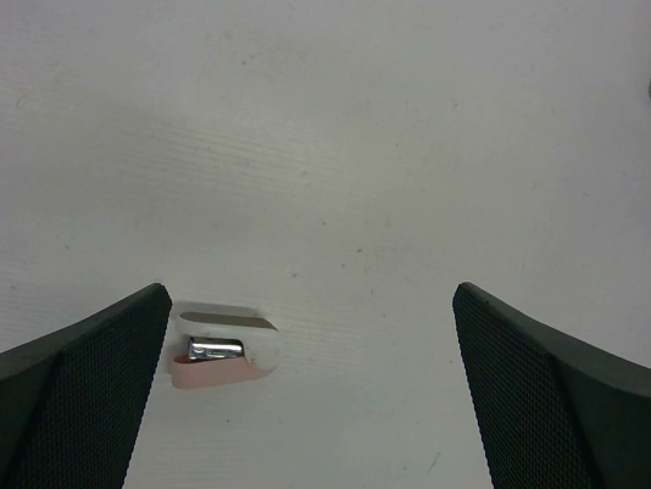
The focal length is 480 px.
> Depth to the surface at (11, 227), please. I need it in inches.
I'd estimate 10.0 in.
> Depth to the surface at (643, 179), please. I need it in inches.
I'd estimate 17.5 in.
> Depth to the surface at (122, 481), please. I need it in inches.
I'd estimate 4.6 in.
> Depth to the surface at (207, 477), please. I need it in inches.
I'd estimate 12.0 in.
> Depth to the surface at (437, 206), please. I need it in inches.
I'd estimate 14.0 in.
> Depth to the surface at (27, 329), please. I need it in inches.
I'd estimate 10.3 in.
